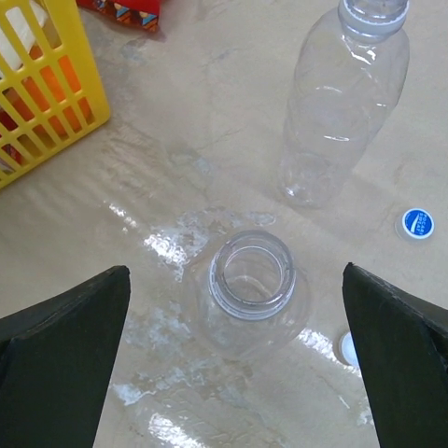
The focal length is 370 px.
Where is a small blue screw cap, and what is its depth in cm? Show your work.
Pixel: (416, 223)
Edge pixels: (415, 208), (415, 240)
Span in pixels = 240 - 208 = 32 px
Actual span ≈ 2.9 cm
Distance = focal length × actual span / span in pixels = 370 × 2.9 / 32 = 33.5 cm
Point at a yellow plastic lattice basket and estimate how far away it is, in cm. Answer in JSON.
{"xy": [86, 76], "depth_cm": 29.2}
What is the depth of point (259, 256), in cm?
33.3
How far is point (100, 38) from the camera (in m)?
0.401
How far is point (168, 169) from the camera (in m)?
0.357
